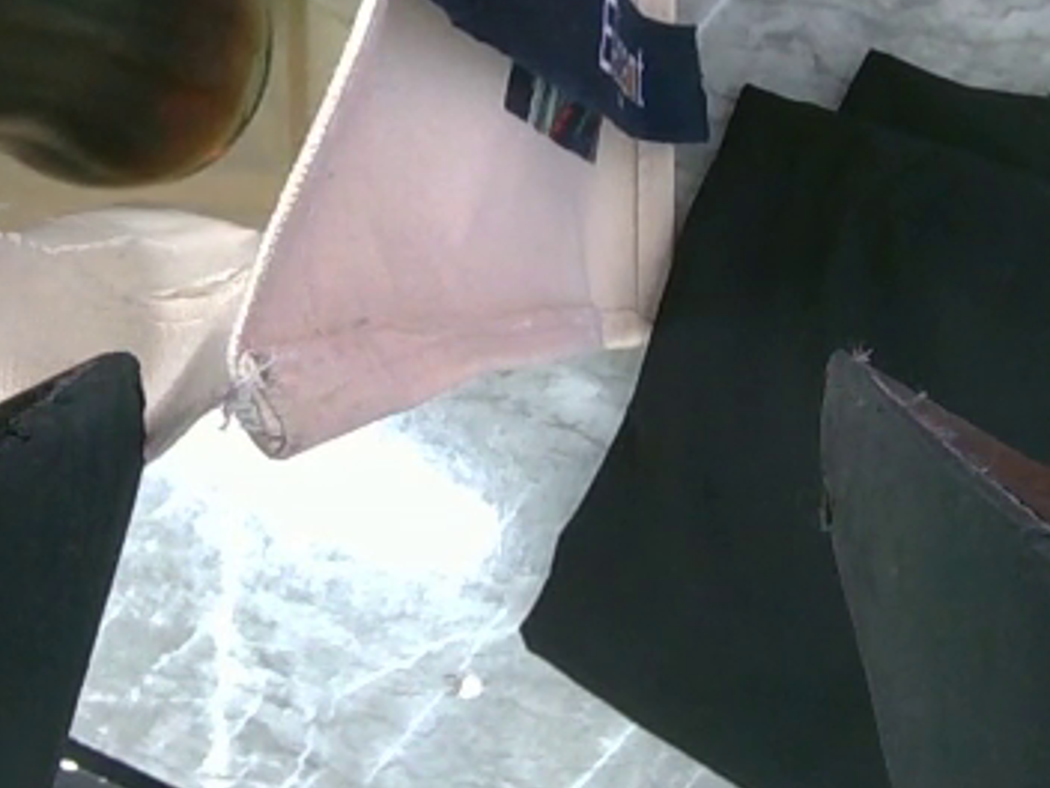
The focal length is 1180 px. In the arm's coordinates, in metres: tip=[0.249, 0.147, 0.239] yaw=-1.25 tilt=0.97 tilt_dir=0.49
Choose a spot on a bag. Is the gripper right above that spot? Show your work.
Bag: pixel (353, 317)
Going straight down, the gripper lands at: (669, 350)
Error right in the picture ≈ -0.017 m
Error up in the picture ≈ 0.009 m
Picture right, in the arm's axes = (cos(yaw), sin(yaw)) = (cos(-1.25), sin(-1.25)) = (0.315, -0.949)
Picture up, in the arm's axes = (-sin(yaw), cos(yaw)) = (0.949, 0.315)
Move = error right × picture right + error up × picture up = -0.017 × (0.315, -0.949) + 0.009 × (0.949, 0.315) = (0.003, 0.019) m
Goal = tip + move = (0.249, 0.147) + (0.003, 0.019) = (0.252, 0.166) m
Length of the move = √(0.003² + 0.019²) = 0.019 m
Lined up (within 0.02 m)? 0.019 < 0.02, so yes
